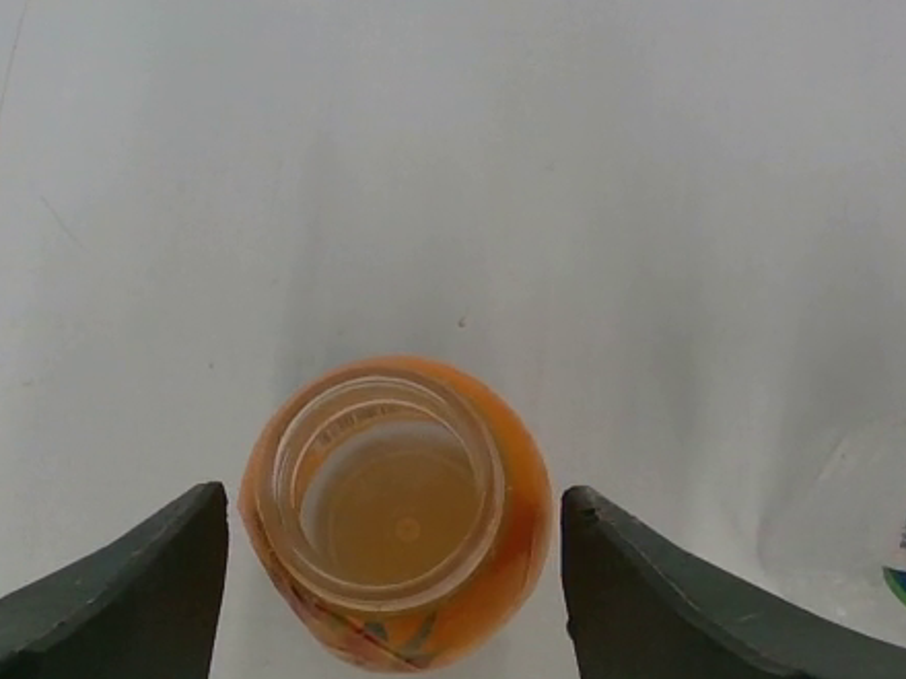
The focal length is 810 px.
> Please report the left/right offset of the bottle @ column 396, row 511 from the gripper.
Right: 0.1 cm
